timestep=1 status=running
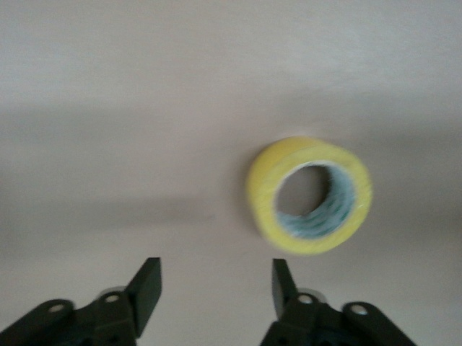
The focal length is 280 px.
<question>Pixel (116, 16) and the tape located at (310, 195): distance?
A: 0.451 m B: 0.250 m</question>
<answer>B</answer>
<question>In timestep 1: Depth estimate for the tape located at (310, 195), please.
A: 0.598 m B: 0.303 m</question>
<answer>B</answer>
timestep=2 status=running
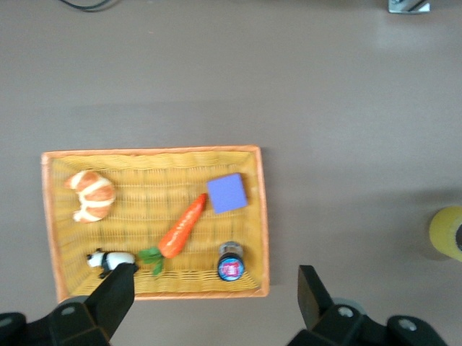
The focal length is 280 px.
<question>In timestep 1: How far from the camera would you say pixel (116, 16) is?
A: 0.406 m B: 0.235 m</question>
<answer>B</answer>
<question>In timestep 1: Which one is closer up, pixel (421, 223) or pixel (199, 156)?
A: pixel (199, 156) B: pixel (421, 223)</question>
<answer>A</answer>
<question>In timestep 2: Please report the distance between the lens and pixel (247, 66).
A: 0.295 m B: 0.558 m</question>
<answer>B</answer>
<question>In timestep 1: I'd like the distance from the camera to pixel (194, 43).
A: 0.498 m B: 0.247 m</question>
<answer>B</answer>
